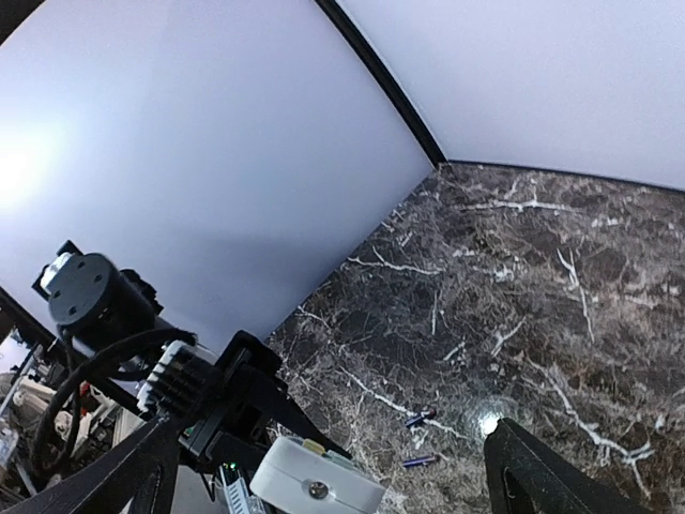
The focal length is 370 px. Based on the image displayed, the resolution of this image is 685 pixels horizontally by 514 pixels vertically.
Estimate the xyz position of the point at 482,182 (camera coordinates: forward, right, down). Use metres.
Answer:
(0.720, 0.316, -0.159)

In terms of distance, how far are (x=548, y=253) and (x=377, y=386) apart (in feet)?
1.081

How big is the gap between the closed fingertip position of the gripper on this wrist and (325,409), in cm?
50.5

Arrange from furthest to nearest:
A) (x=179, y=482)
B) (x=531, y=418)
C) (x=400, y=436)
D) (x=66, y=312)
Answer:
(x=179, y=482) → (x=400, y=436) → (x=531, y=418) → (x=66, y=312)

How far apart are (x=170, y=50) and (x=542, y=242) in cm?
79.7

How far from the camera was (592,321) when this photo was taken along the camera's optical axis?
369 mm

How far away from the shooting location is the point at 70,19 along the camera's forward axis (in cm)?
52.7

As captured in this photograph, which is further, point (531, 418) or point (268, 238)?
point (268, 238)

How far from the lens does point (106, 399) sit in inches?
43.87

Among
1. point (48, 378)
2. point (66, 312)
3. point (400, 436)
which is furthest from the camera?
point (48, 378)

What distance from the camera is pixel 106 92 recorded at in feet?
1.999

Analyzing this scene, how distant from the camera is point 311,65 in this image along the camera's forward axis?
76.9 cm

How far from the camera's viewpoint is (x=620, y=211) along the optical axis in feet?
1.422

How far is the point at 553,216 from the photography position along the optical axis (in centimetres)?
52.6

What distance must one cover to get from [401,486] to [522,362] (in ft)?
0.700

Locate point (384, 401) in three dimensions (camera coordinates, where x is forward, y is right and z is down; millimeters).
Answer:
(500, 76, 207)

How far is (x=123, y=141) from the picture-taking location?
65.2 centimetres

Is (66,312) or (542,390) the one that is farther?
(542,390)

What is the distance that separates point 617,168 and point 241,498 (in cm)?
84.0

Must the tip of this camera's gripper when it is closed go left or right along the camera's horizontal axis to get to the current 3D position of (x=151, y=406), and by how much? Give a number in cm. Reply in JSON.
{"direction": "left", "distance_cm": 7.9}

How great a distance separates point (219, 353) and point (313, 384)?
12.80 inches

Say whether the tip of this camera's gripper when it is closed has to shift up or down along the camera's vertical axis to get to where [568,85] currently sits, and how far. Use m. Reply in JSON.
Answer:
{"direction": "up", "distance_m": 0.325}

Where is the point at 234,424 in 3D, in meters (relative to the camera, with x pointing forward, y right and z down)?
(0.211, -0.062, 0.106)

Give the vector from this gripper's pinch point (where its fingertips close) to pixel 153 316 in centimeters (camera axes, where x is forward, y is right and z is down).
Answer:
(14.3, -12.7, -1.1)

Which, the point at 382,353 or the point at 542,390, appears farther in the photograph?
the point at 382,353

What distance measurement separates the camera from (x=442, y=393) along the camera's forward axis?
1.473 feet

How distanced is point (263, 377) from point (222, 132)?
2.118 ft
